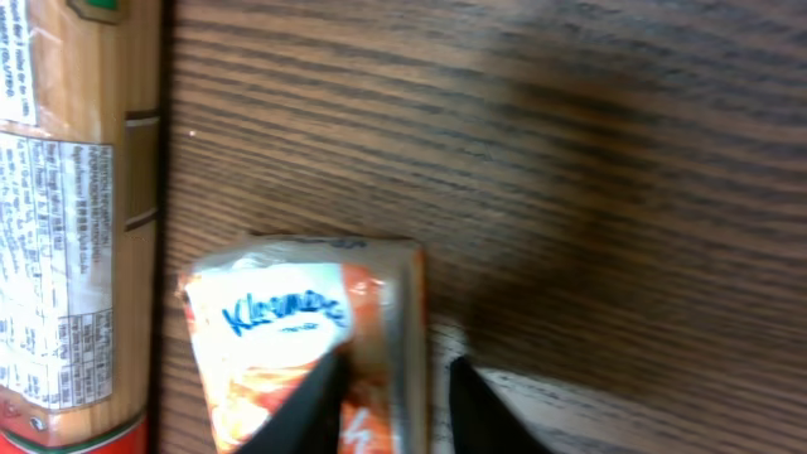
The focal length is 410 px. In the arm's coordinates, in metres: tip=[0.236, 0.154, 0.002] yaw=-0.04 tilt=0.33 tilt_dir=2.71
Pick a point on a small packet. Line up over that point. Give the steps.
Small packet: at (295, 296)
Spot straight below the gripper: (399, 375)
Gap right in the picture ≈ -0.022 m
Gap up in the picture ≈ 0.020 m
Picture right, in the arm's axes = (cos(yaw), sin(yaw)) = (cos(-0.04), sin(-0.04)) = (0.999, -0.040)
Picture up, in the arm's axes = (-sin(yaw), cos(yaw)) = (0.040, 0.999)
Move = gap right * picture right + gap up * picture up = -0.022 * (0.999, -0.040) + 0.020 * (0.040, 0.999) = (-0.021, 0.021) m
New position = tip + move = (0.236, 0.154) + (-0.021, 0.021) = (0.215, 0.175) m
Length of the move = sqrt((-0.021)^2 + 0.021^2) = 0.030 m
Lined up before moving (within 0.02 m)? 0.030 >= 0.02, so no
